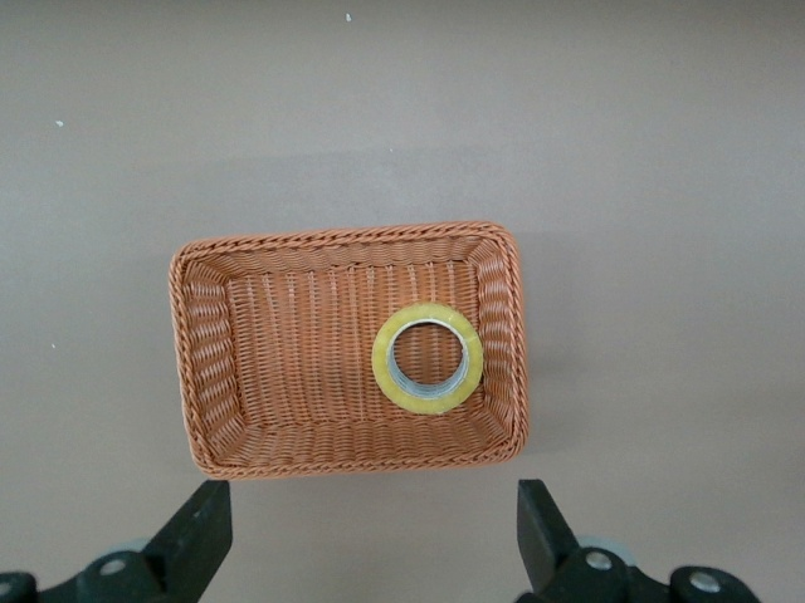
the basket width estimate: 24 centimetres
the basket distance from lens: 50 centimetres
max dimension of the basket: 34 centimetres
